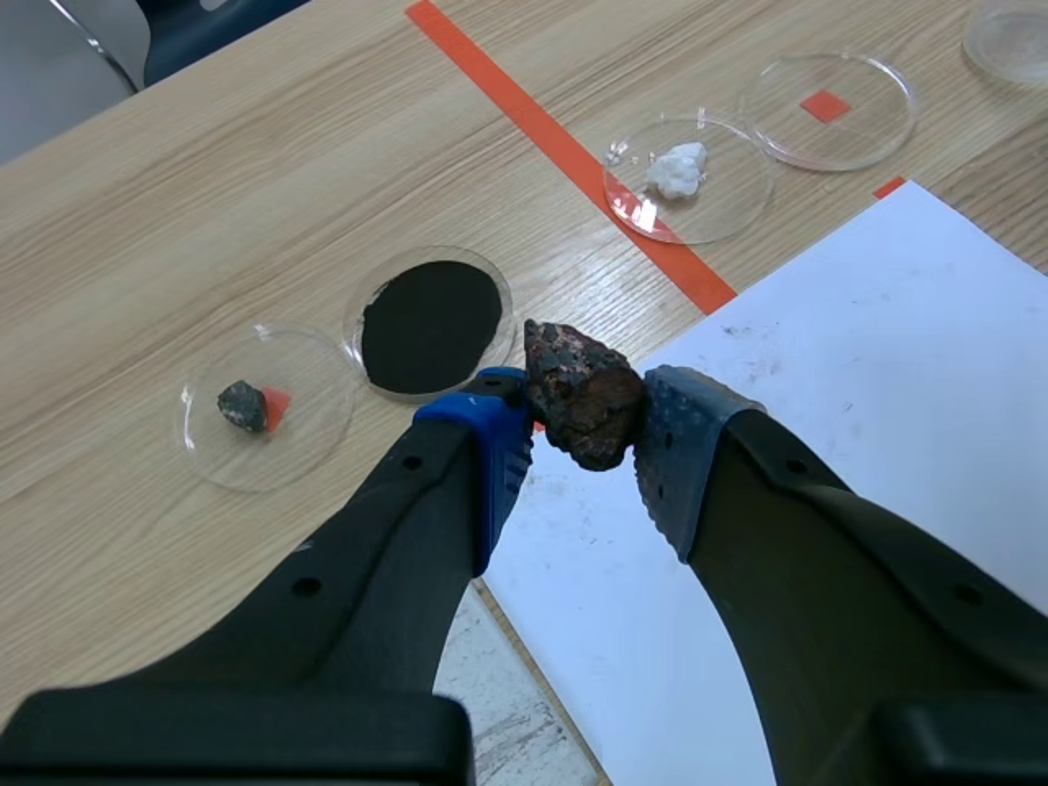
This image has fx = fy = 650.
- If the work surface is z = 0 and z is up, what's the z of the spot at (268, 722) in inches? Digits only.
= 8.9
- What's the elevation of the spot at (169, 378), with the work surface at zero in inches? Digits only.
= 0.0
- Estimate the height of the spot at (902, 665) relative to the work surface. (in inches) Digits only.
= 7.6
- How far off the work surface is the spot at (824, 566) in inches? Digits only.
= 7.3
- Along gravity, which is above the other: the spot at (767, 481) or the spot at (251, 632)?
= spot at (251, 632)
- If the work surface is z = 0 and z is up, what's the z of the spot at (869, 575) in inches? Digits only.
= 7.6
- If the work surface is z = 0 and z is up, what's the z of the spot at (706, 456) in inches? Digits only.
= 6.4
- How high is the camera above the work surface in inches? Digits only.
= 11.0
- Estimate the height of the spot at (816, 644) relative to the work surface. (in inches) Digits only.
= 7.0
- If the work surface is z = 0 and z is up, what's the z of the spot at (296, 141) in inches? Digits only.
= 0.0
